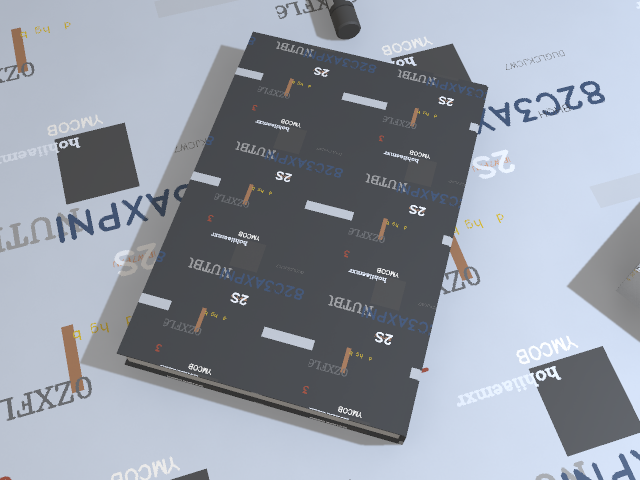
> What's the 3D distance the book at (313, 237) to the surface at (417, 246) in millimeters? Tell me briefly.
The book at (313, 237) and the surface at (417, 246) are 50 millimeters apart.
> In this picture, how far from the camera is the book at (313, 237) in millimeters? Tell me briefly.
The camera is separated from the book at (313, 237) by 371 millimeters.
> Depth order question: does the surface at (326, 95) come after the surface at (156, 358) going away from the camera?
Yep
